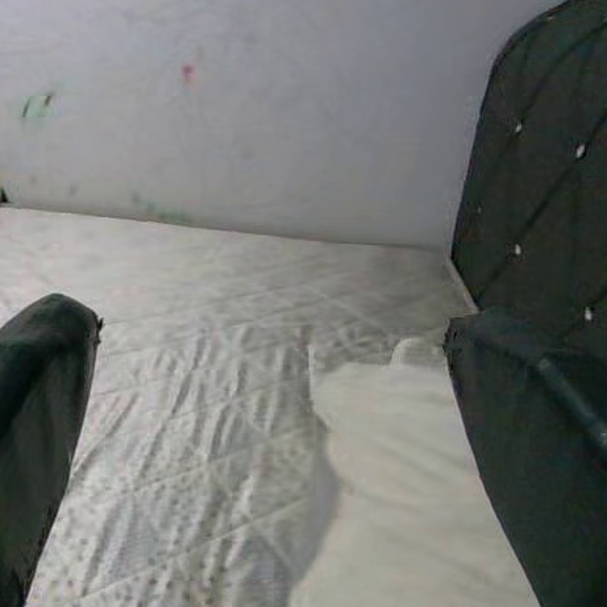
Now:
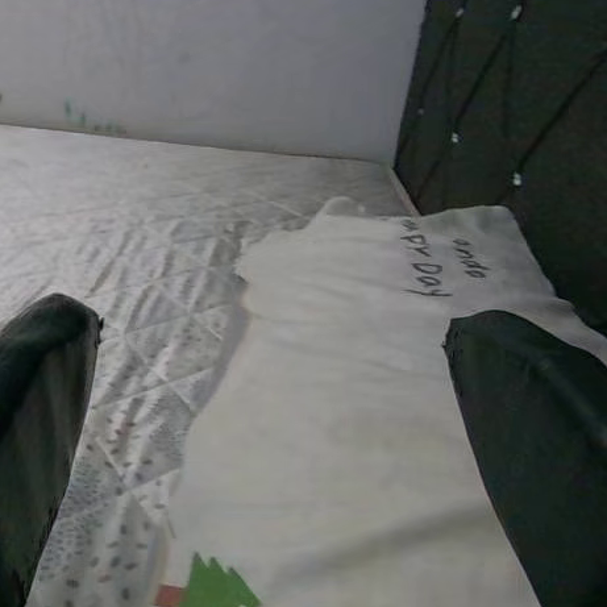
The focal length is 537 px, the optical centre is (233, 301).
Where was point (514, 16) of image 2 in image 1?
[577, 154]
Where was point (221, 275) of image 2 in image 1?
[293, 392]
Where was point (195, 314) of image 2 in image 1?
[272, 439]
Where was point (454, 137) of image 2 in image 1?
[517, 249]
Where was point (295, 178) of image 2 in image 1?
[355, 271]
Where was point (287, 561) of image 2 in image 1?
out of view
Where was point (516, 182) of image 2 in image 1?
[588, 316]
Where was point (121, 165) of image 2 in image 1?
[188, 259]
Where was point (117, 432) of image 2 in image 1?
[210, 579]
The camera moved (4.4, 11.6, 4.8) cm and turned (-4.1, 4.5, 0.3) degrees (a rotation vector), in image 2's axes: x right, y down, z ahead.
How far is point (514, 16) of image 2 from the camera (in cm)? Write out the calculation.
Same point in image 1: (577, 154)
Lens distortion: small
With the camera's turn undone = (577, 154) rotated by (4.1, -4.5, -0.3) degrees = (526, 118)
Parallax in y = 118 - 16 = 102 px
Pixels from centre = 118 - 301 = -183 px
Depth = (focal length * move down - pixels from centre * move ahead) / parallax = (537 * 11.6 - (-183) * 4.8) / 102 = (6229.2 - (-878.4)) / 102 = 7107.6 / 102 = 69.7 cm
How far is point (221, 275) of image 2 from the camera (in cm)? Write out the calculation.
Same point in image 1: (293, 392)
Lens distortion: small
With the camera's turn undone = (293, 392) rotated by (4.1, -4.5, -0.3) degrees = (251, 352)
Parallax in y = 352 - 275 = 77 px
Pixels from centre = 352 - 301 = 51 px
Depth = (focal length * move down - pixels from centre * move ahead) / parallax = (537 * 11.6 - 51 * 4.8) / 77 = (6229.2 - 244.8) / 77 = 5984.4 / 77 = 77.7 cm
